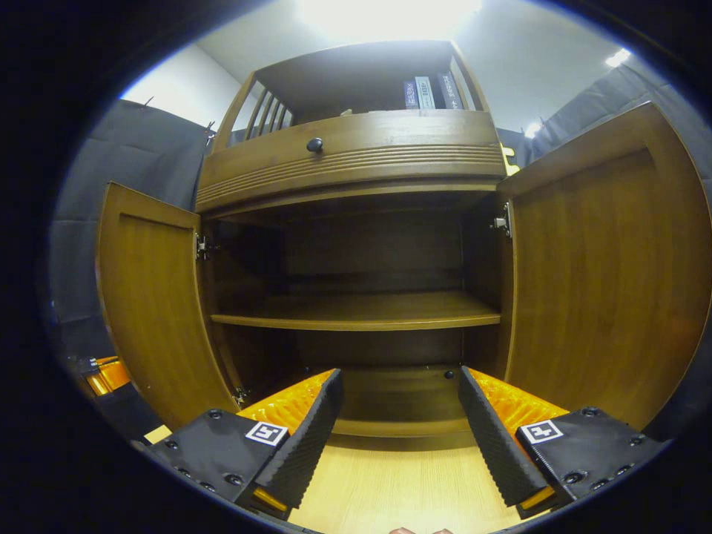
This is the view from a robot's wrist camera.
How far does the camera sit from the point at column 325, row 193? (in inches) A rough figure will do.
Estimated at 13 in.
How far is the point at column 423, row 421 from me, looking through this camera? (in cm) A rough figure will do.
40 cm, roughly.
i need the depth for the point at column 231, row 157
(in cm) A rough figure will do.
That's 37 cm.
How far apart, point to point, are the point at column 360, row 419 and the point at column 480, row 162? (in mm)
About 620 mm, straight-line.
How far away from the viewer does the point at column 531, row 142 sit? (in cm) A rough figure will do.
Around 88 cm.
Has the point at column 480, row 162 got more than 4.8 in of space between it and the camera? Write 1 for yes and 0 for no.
1
